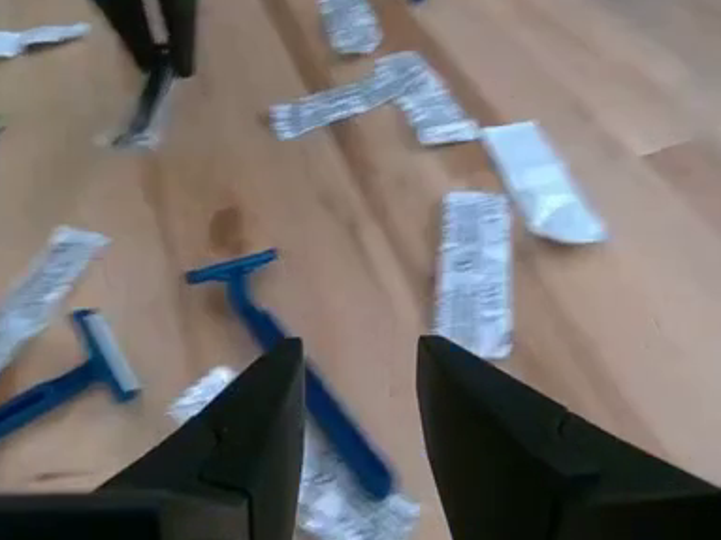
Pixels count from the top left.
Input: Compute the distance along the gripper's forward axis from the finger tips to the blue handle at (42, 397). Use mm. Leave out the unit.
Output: 103
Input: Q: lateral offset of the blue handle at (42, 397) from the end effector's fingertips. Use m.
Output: left by 0.114
